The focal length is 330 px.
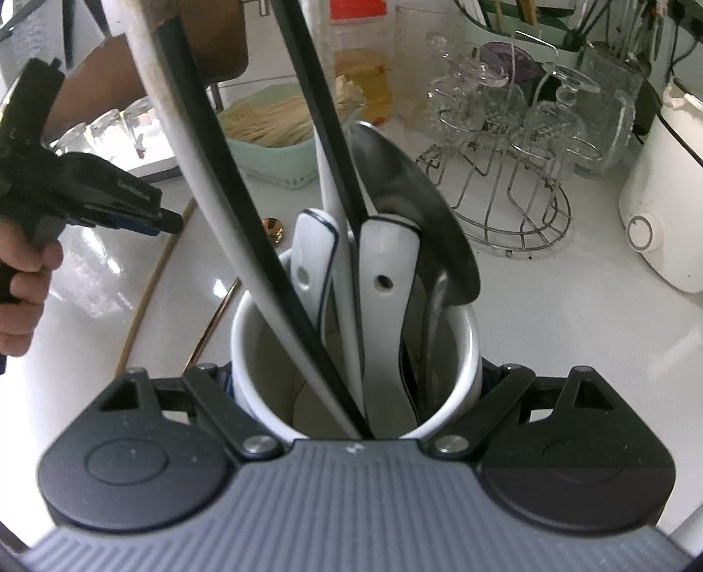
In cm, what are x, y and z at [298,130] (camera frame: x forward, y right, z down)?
(27.2, -5.2, -12.8)

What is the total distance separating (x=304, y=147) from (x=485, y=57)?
179mm

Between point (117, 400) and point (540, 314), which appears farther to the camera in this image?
point (540, 314)

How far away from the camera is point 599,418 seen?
0.05 metres

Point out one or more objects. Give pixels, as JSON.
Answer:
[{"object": "white ceramic utensil holder", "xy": [259, 348]}]

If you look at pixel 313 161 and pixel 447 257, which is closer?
pixel 447 257

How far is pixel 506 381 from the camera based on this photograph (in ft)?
0.25

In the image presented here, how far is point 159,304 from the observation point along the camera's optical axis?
23.7 centimetres

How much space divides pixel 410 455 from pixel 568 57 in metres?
0.44

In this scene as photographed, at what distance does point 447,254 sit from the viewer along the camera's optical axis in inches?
3.44

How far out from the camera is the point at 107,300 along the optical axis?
9.42 inches

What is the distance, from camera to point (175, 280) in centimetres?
25.1

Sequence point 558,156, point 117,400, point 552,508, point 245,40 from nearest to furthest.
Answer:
point 552,508 → point 117,400 → point 558,156 → point 245,40

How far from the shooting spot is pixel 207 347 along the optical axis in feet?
0.71

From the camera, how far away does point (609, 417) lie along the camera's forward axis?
0.168ft

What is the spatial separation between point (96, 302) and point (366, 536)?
32.3cm

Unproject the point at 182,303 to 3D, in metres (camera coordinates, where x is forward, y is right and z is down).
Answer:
(0.238, -0.141, 0.025)

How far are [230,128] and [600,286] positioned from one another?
393 mm
